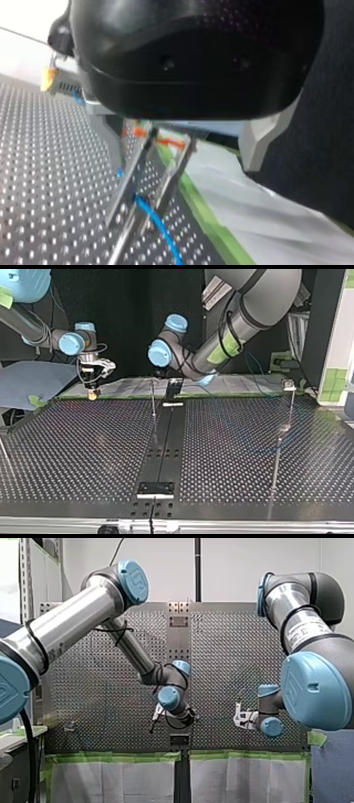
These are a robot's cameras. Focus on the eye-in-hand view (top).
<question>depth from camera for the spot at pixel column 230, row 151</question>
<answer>It's 96.7 cm away.</answer>
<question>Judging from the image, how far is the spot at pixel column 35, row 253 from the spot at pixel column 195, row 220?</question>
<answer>It comes to 23.6 cm.</answer>
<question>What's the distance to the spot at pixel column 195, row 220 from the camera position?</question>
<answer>The camera is 46.7 cm from the spot at pixel column 195, row 220.</answer>
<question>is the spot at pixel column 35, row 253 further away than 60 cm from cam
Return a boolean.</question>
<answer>False</answer>
